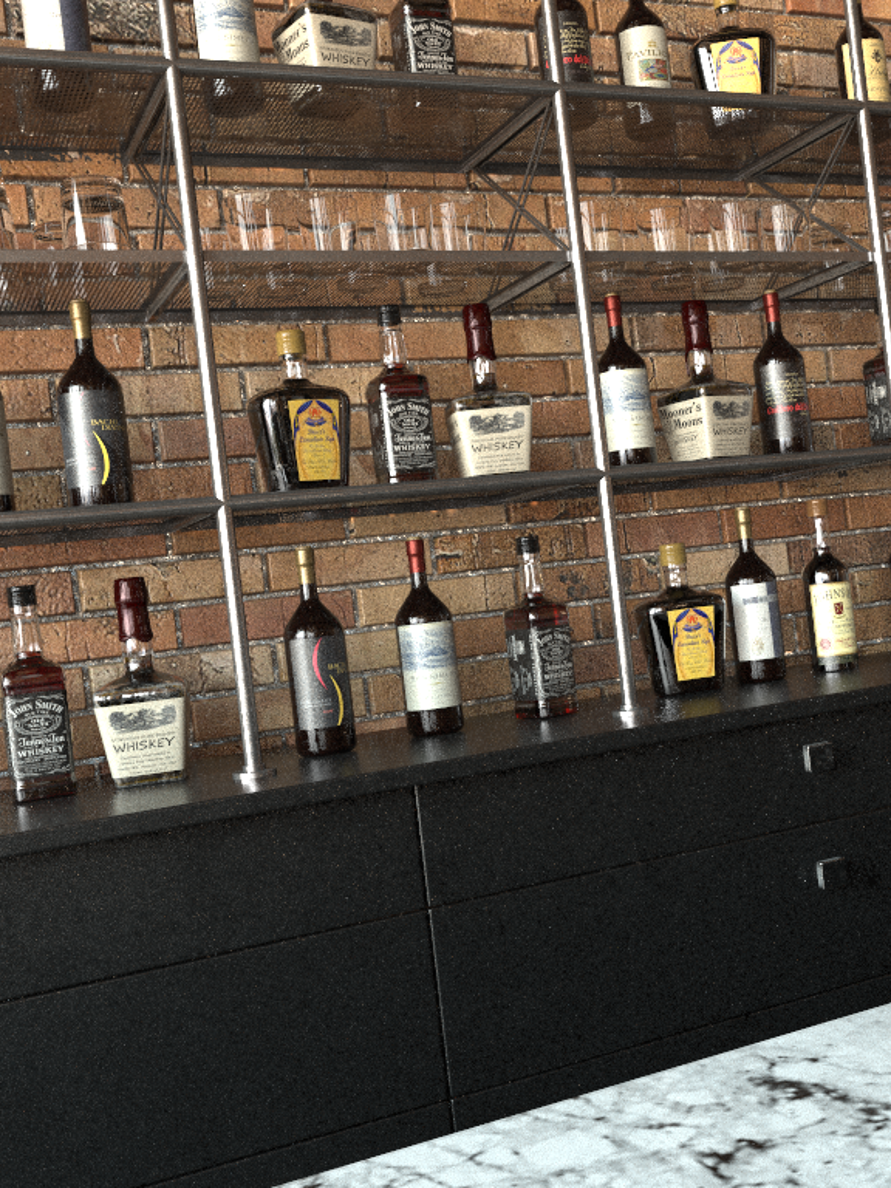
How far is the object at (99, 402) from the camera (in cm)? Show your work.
Opposite edges: (79, 298), (101, 504)
Physical span ≈ 28.3 cm
Span in pixels = √((101 - 79)² + (504 - 298)²) = 207 px
Focal length ≈ 1370 px
Depth = focal length · physical span / span in pixels = 1370 · 28.3 / 207 = 187.3 cm
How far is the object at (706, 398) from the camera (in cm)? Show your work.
Opposite edges: (695, 299), (711, 458)
Physical span ≈ 26.5 cm
Span in pixels = √((711 - 695)² + (458 - 299)²) = 160 px
Depth = focal length · physical span / span in pixels = 1370 · 26.5 / 160 = 226.9 cm
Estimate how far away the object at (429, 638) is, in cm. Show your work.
Opposite edges: (414, 539), (437, 734)
Physical span ≈ 29.7 cm
Span in pixels = √((437 - 414)² + (734 - 539)²) = 196 px
Depth = focal length · physical span / span in pixels = 1370 · 29.7 / 196 = 207.6 cm
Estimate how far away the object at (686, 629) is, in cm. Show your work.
Opposite edges: (665, 543), (694, 693)
Physical span ≈ 25.0 cm
Span in pixels = √((694 - 665)² + (693 - 543)²) = 153 px
Depth = focal length · physical span / span in pixels = 1370 · 25.0 / 153 = 223.9 cm
